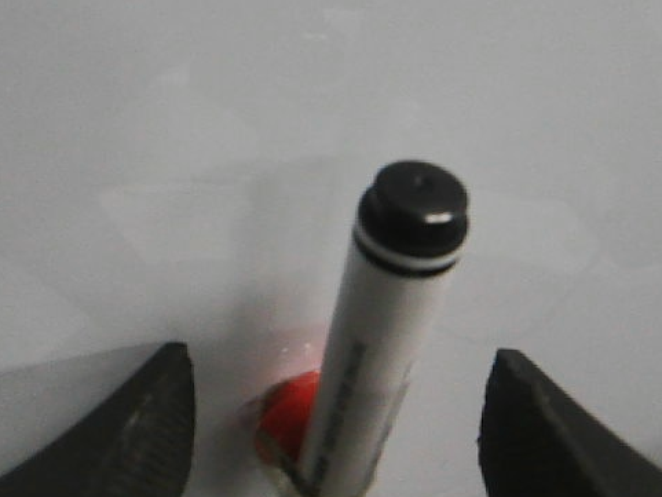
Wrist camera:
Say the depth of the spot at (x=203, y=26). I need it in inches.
3.5 in.
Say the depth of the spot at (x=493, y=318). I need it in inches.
6.6 in.
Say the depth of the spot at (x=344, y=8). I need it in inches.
3.8 in.
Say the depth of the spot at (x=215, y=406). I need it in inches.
5.7 in.
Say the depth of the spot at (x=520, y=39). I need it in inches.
4.4 in.
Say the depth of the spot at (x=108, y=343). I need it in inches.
4.8 in.
